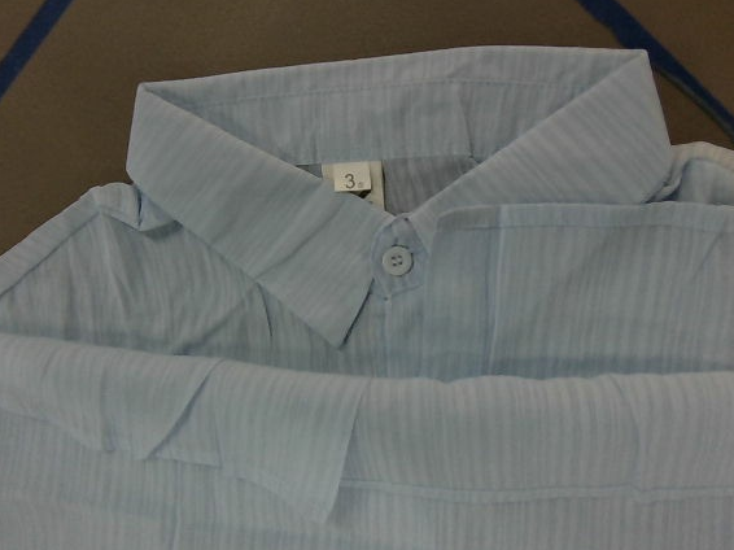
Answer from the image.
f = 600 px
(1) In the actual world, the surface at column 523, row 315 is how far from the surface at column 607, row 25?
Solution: They're about 11.5 centimeters apart.
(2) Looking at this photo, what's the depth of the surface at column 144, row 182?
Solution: Around 25.6 centimeters.
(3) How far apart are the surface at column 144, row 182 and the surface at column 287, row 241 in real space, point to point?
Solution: 6.8 centimeters or so.
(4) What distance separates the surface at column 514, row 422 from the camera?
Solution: The camera is 22.3 centimeters from the surface at column 514, row 422.
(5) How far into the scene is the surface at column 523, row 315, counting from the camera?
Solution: 23.7 centimeters from the camera.
